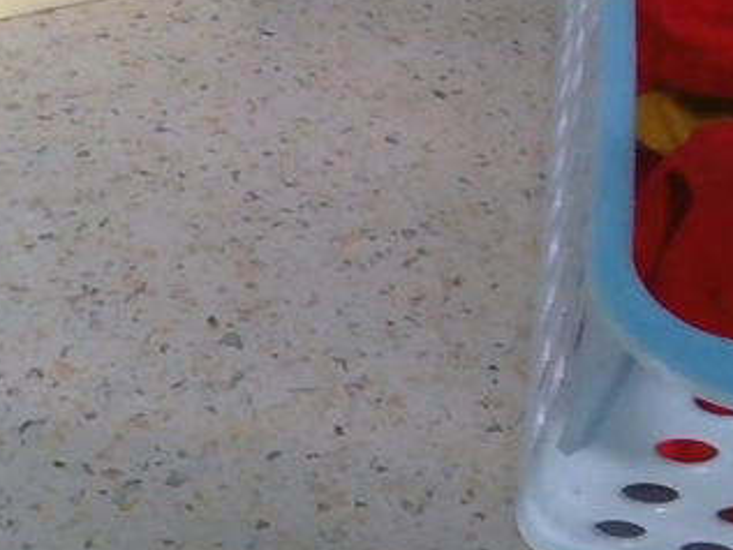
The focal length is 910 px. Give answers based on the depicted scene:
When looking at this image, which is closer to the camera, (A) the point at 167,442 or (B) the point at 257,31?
(A) the point at 167,442

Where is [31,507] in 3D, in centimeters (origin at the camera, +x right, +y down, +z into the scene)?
(-6.5, 4.5, 17.2)

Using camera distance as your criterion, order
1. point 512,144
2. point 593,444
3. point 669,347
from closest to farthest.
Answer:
point 669,347 < point 593,444 < point 512,144

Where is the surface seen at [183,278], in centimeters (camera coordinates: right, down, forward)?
(-4.3, 0.1, 21.2)

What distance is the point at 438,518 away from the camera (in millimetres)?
181

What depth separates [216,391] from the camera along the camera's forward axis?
193 mm

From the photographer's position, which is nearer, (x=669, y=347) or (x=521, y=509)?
(x=669, y=347)

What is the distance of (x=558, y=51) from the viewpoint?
0.931 feet

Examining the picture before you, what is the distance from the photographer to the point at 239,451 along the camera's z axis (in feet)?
0.607

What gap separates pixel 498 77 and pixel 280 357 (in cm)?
12.3

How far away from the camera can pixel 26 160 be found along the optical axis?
0.231m

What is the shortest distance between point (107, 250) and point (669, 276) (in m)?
0.131

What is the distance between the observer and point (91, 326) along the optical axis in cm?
20.0

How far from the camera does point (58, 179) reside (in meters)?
0.228

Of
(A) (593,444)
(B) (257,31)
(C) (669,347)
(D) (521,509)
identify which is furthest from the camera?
(B) (257,31)

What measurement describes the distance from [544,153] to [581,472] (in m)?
0.126

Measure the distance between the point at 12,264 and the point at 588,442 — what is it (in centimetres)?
13.8

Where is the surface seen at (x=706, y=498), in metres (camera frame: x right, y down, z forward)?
(0.051, 0.034, 0.143)

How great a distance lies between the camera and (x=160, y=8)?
281 millimetres

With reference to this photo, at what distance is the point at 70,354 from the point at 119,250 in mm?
31

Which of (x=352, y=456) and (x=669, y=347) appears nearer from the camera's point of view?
(x=669, y=347)

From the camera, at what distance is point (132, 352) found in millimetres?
197

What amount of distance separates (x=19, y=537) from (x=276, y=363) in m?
0.063
